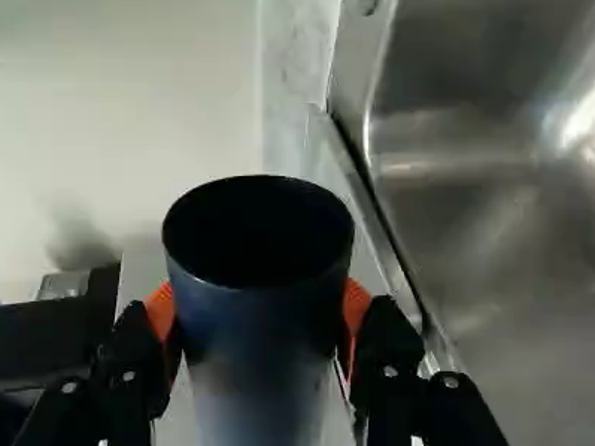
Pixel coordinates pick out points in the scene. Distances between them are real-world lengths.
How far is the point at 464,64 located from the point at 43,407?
391 mm

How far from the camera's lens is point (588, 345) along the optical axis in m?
0.283

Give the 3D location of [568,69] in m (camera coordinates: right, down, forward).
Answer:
(0.243, -0.139, 0.346)

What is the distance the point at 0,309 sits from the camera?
509 mm

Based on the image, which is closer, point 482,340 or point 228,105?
point 482,340

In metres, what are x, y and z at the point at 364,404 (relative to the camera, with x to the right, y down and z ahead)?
(0.023, 0.064, 0.129)

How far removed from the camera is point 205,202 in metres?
0.139

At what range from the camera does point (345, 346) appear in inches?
6.07

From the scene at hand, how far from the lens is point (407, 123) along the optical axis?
0.377m

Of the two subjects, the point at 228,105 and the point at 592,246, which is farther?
the point at 228,105

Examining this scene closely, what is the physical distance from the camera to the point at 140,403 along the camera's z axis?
4.26 inches

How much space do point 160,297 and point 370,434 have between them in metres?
0.101

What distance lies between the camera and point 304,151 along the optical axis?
54.0 centimetres

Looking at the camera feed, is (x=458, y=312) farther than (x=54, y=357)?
No

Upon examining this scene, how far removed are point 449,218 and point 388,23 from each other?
0.609 ft

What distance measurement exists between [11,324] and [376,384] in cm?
60.1

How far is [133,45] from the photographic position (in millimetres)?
413

